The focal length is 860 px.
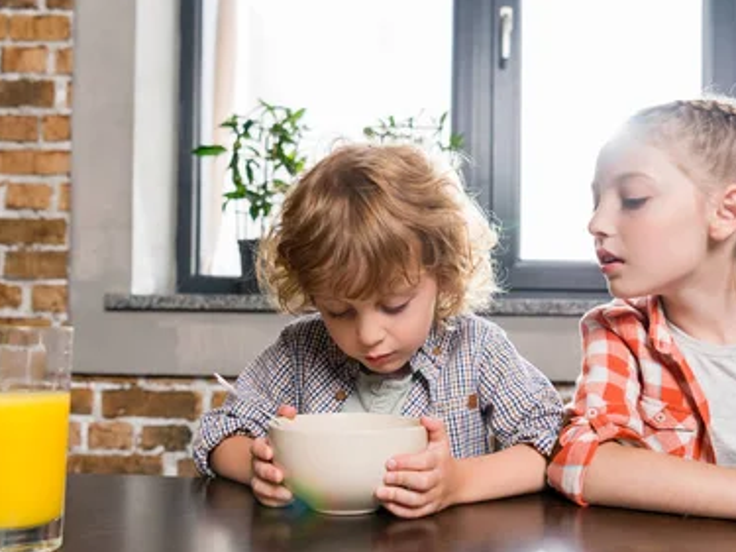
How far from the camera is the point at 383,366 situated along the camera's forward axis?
1151mm

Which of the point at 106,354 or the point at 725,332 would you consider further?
the point at 106,354

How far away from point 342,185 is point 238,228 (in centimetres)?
128

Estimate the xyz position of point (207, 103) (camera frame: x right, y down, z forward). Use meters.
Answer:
(-0.44, -0.47, 2.46)

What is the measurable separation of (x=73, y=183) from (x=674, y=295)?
1566mm

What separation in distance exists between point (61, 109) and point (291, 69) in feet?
1.99

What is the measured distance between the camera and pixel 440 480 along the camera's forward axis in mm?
796

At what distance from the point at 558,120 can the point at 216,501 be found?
1757 millimetres

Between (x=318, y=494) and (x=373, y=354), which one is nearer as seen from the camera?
(x=318, y=494)

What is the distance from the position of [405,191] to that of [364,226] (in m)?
0.09

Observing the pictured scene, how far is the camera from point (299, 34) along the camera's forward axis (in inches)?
96.2

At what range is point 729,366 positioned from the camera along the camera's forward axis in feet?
3.65

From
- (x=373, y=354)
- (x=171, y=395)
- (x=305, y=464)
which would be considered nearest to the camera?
(x=305, y=464)

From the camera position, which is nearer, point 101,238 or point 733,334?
point 733,334

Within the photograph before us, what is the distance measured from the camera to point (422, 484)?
77cm

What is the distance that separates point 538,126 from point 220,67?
34.9 inches

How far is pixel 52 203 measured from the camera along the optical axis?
2192 mm

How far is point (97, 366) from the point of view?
2.16m

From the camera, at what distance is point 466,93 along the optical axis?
7.70ft

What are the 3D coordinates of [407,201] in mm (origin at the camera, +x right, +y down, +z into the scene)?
(51, -96, 1117)

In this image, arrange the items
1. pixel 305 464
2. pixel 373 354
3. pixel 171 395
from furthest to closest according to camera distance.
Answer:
pixel 171 395
pixel 373 354
pixel 305 464

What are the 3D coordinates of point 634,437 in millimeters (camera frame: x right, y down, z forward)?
(308, 186, 965)

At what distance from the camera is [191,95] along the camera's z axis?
244 centimetres
